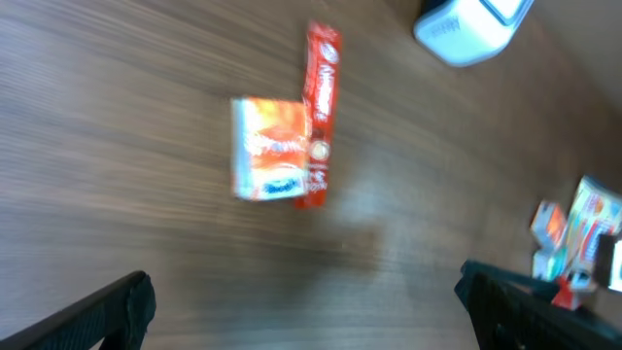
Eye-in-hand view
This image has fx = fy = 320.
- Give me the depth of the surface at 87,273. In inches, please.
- 8.1 in
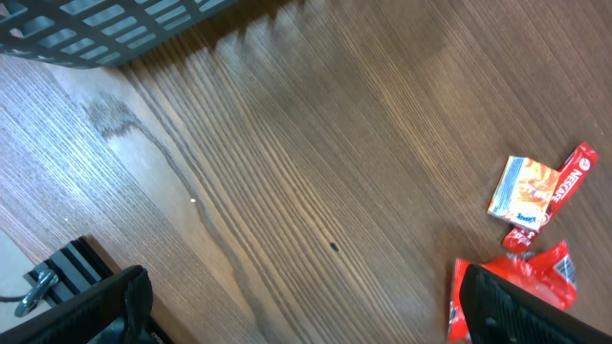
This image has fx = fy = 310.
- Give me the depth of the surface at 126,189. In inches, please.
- 13.2 in
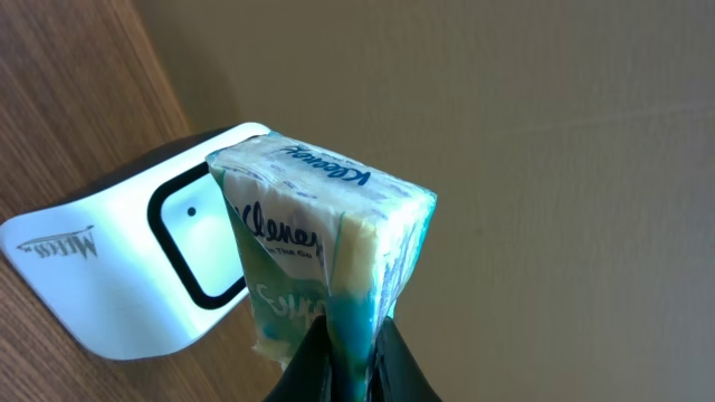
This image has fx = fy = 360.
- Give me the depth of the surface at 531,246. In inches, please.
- 11.0 in
